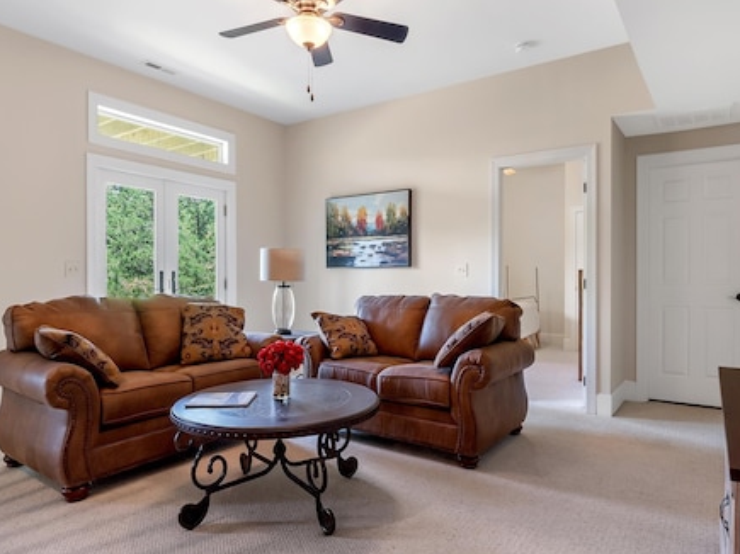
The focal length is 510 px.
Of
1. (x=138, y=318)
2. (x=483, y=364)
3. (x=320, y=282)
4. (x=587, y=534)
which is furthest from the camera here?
(x=320, y=282)

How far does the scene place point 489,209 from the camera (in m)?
4.59

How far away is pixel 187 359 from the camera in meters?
3.52

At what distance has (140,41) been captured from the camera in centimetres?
401

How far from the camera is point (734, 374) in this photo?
199 centimetres

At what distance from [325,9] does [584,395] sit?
3.64m

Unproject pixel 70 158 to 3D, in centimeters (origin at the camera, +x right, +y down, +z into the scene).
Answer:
(-242, -96, 424)

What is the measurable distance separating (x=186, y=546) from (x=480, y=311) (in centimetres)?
239

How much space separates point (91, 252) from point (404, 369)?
289 centimetres

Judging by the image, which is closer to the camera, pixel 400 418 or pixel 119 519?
pixel 119 519

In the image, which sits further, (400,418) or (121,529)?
(400,418)

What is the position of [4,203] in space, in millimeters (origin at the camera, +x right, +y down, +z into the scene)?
(-2704, -546, 3897)

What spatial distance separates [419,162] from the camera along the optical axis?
5.02 meters

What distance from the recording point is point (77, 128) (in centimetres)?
427

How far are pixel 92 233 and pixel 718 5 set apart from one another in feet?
14.9

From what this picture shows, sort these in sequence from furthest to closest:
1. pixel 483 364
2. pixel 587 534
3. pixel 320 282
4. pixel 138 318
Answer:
pixel 320 282 → pixel 138 318 → pixel 483 364 → pixel 587 534

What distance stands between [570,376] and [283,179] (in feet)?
13.1

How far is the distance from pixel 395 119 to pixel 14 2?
10.3 feet

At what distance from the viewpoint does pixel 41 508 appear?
8.04 feet

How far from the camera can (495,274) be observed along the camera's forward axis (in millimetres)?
4530

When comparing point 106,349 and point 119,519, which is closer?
point 119,519

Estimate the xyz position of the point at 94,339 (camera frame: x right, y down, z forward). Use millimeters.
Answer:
(-1695, 386, 3205)

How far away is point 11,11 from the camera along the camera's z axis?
3.62m
